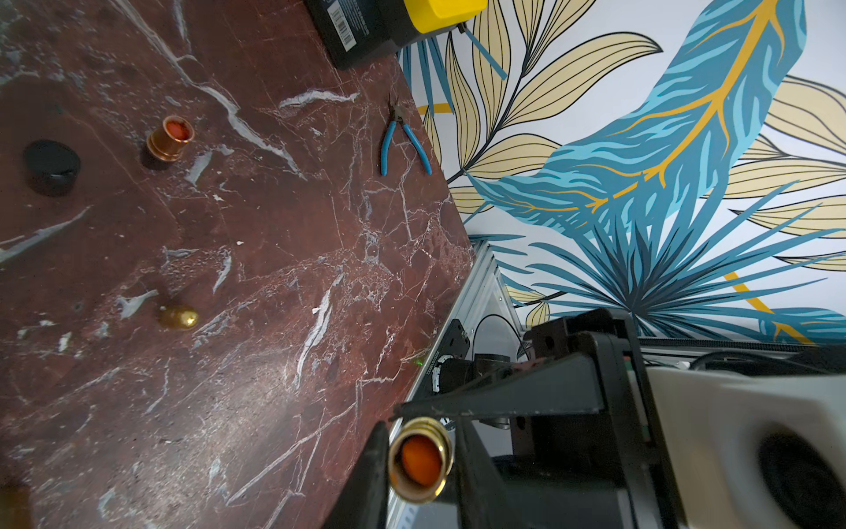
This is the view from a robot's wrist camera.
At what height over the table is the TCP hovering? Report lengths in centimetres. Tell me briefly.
The tips are 24.0 cm up.
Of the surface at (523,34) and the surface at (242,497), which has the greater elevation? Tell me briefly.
It's the surface at (523,34).
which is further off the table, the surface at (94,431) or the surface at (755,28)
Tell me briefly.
The surface at (755,28) is higher.
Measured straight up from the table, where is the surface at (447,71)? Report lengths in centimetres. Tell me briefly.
Its height is 4.6 cm.
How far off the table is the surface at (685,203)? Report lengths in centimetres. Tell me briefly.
It's 35.3 cm up.
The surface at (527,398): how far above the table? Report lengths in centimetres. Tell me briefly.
Its height is 26.0 cm.
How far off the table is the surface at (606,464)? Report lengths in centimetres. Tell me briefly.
It's 28.3 cm up.
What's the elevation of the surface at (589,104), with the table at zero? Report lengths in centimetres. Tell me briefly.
Its height is 24.6 cm.
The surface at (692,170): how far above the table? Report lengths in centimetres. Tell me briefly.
Its height is 36.1 cm.
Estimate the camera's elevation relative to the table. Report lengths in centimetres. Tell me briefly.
It's 30.2 cm up.
